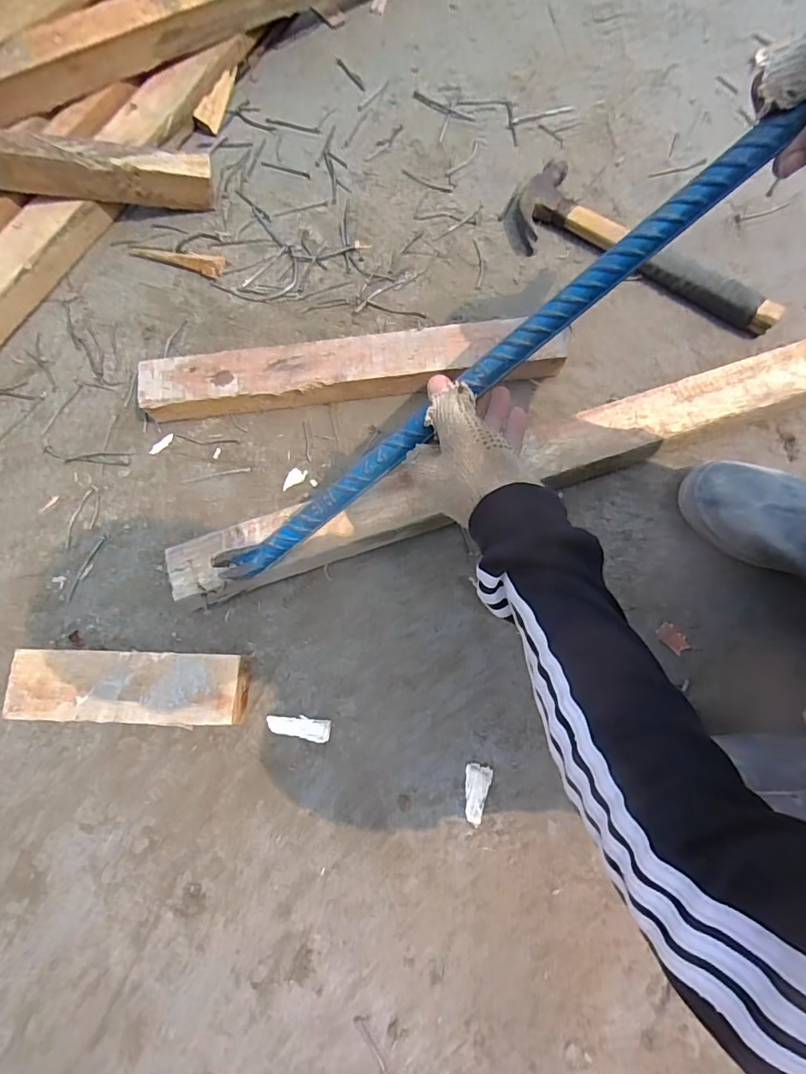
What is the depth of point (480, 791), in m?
0.460
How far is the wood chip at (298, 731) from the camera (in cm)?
48.6
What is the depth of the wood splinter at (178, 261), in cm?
64.2
